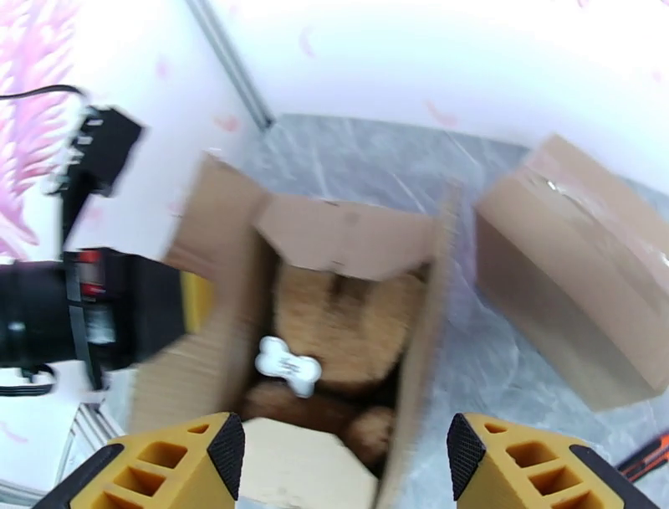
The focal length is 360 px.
Q1. What's the horizontal offset of the white bone-shaped tag located at (275,361) from the tool tip in this view? [millimetres] No need to be exact. Format: JSON Use signs: + is right.
A1. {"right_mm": -56}

Q2. What's the horizontal offset of the box located at (572,249) from the tool tip in this view? [millimetres] No need to be exact. Format: JSON Count right as positive.
A2. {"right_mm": 174}

Q3. How far ahead of your fingertips is the fuzzy brown plush toy located at (344,322), counting only the way the gripper faces? [millimetres] No need to be exact. Format: JSON
A3. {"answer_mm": 158}

